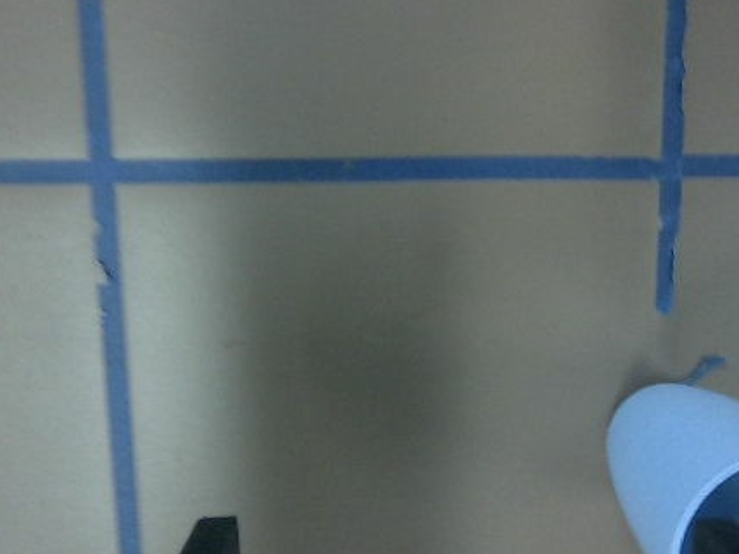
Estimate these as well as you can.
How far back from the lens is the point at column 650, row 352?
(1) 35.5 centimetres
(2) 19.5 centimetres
1
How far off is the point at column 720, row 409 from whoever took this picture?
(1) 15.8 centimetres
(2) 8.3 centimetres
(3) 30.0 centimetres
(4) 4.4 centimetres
3
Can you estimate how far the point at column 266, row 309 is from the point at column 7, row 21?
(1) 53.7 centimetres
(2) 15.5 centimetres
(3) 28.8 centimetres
2
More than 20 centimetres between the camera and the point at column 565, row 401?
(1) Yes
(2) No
1
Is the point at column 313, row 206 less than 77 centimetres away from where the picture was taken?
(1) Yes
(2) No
1
